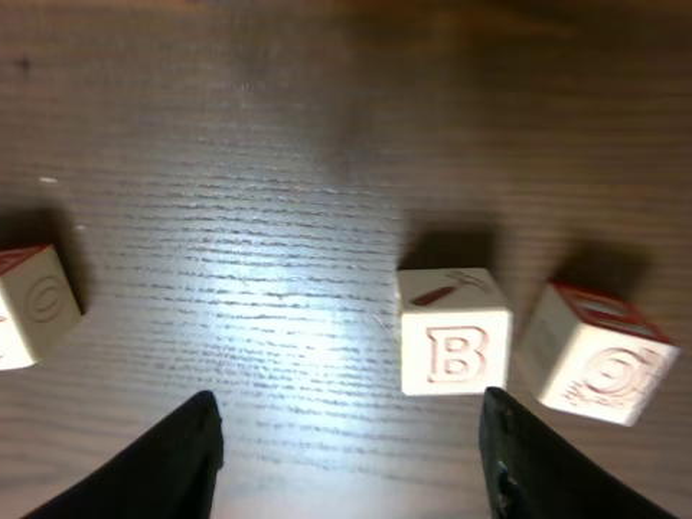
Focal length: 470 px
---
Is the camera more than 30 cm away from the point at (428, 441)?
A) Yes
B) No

B

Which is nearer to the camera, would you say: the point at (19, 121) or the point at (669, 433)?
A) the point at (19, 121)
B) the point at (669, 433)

A

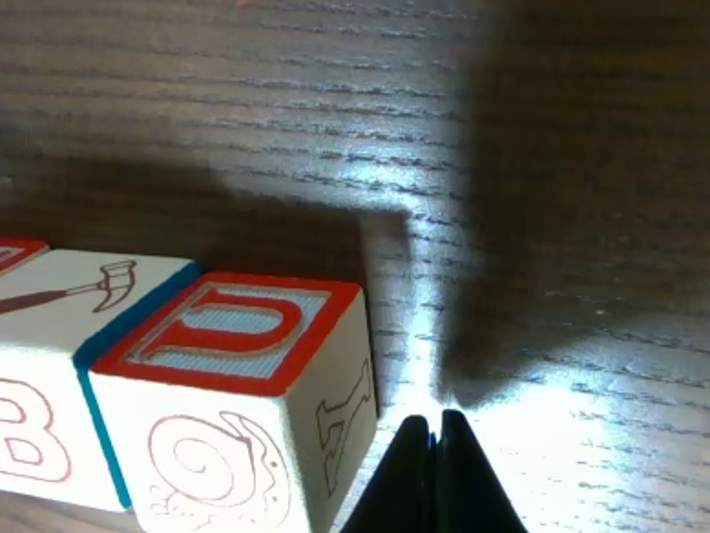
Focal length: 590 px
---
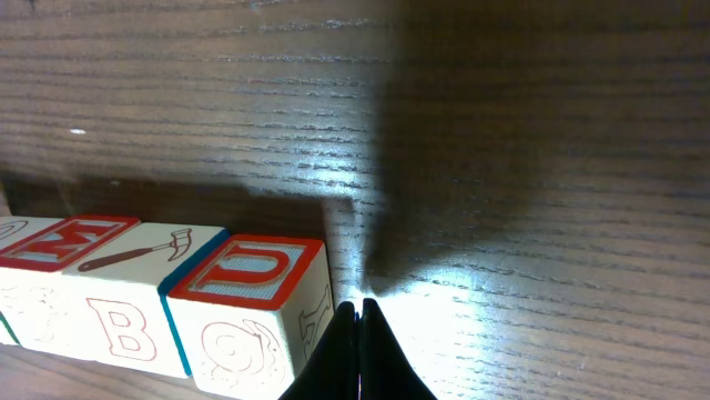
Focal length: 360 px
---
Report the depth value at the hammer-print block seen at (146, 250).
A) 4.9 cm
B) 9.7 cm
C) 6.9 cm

B

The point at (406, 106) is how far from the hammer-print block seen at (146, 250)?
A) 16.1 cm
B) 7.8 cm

B

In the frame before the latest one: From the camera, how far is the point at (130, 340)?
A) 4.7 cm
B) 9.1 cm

B

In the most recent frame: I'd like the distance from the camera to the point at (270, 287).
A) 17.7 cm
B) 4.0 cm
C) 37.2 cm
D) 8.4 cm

D

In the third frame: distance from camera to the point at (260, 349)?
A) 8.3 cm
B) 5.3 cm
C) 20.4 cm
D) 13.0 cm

A

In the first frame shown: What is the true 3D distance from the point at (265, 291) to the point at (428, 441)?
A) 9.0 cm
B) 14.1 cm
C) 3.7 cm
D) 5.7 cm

A

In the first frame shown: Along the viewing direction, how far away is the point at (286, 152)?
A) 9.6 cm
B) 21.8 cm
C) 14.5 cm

C

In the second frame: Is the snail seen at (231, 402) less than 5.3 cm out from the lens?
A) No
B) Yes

A

